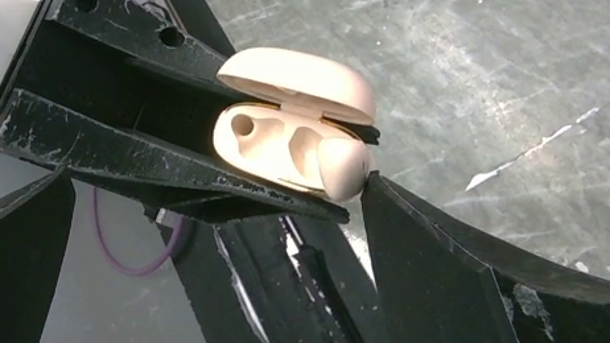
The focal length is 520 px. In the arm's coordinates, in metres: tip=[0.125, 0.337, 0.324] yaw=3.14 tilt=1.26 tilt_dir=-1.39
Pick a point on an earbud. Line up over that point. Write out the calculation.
Earbud: at (343, 157)
Going straight down, the gripper lands at: (264, 202)
Error right in the image ≈ 0.034 m
Error up in the image ≈ 0.007 m
Image right, in the arm's axes = (cos(yaw), sin(yaw)) = (cos(3.14), sin(3.14)) = (-1.000, 0.002)
Image up, in the arm's axes = (-sin(yaw), cos(yaw)) = (-0.002, -1.000)
Move = error right × image right + error up × image up = 0.034 × (-1.000, 0.002) + 0.007 × (-0.002, -1.000) = (-0.034, -0.007) m
New position = tip + move = (0.125, 0.337) + (-0.034, -0.007) = (0.091, 0.330) m
Distance to move = √((-0.034)² + (-0.007)²) = 0.035 m
Lined up already (within 0.02 m)? 0.035 ≥ 0.02, so no
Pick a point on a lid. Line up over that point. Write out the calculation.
Lid: at (281, 77)
Going straight down, the gripper lands at: (264, 202)
Error right in the image ≈ 0.020 m
Error up in the image ≈ 0.032 m
Image right, in the arm's axes = (cos(yaw), sin(yaw)) = (cos(3.14), sin(3.14)) = (-1.000, 0.002)
Image up, in the arm's axes = (-sin(yaw), cos(yaw)) = (-0.002, -1.000)
Move = error right × image right + error up × image up = 0.020 × (-1.000, 0.002) + 0.032 × (-0.002, -1.000) = (-0.020, -0.032) m
New position = tip + move = (0.125, 0.337) + (-0.020, -0.032) = (0.105, 0.305) m
Distance to move = √((-0.020)² + (-0.032)²) = 0.038 m
Lined up already (within 0.02 m)? 0.038 ≥ 0.02, so no
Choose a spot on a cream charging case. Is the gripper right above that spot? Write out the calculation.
Cream charging case: at (270, 137)
Going straight down, the gripper lands at: (264, 202)
Error right in the image ≈ 0.006 m
Error up in the image ≈ 0.020 m
Image right, in the arm's axes = (cos(yaw), sin(yaw)) = (cos(3.14), sin(3.14)) = (-1.000, 0.002)
Image up, in the arm's axes = (-sin(yaw), cos(yaw)) = (-0.002, -1.000)
Move = error right × image right + error up × image up = 0.006 × (-1.000, 0.002) + 0.020 × (-0.002, -1.000) = (-0.006, -0.020) m
New position = tip + move = (0.125, 0.337) + (-0.006, -0.020) = (0.119, 0.317) m
Distance to move = √((-0.006)² + (-0.020)²) = 0.021 m
Lined up (within 0.02 m)? 0.021 ≥ 0.02, so no
